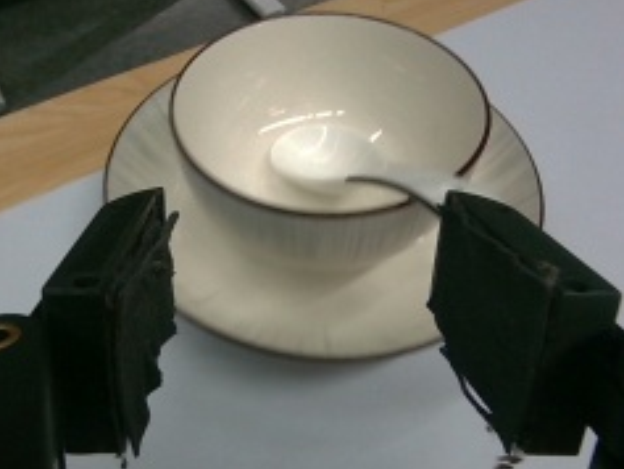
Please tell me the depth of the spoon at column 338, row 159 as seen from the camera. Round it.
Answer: About 24 centimetres.
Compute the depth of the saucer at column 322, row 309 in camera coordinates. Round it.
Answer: About 22 centimetres.
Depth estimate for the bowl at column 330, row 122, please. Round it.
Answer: About 26 centimetres.
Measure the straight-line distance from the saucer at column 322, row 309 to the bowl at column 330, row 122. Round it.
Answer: About 9 centimetres.
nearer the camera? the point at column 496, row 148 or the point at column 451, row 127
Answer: The point at column 451, row 127.
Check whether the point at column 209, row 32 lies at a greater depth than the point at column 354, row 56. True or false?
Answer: True.
